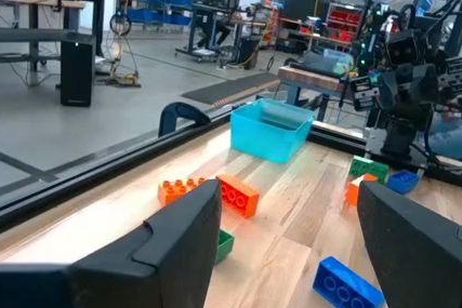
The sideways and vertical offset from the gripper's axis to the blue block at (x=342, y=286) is 62 mm to the right and 186 mm down.
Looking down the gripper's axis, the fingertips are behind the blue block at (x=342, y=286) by 161 mm.
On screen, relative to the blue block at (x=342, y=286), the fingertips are higher.
